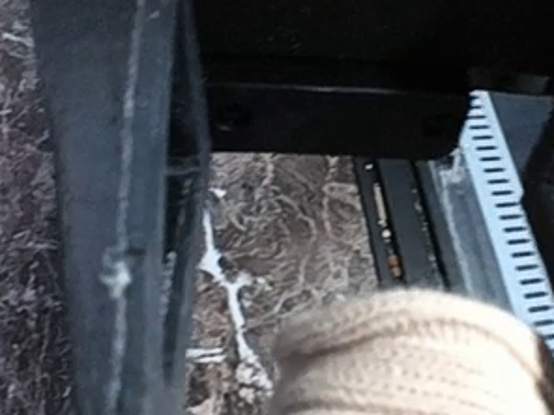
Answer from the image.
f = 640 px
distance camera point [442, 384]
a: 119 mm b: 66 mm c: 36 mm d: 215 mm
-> b
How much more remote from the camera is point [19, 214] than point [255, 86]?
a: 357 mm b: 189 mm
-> a
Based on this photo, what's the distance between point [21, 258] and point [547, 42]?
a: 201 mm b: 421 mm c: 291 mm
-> b
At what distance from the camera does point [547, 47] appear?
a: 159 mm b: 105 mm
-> b
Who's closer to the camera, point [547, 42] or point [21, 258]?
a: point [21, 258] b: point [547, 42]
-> b
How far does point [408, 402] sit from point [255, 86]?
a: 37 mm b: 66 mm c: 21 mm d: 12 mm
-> b
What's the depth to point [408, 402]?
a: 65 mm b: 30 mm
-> a
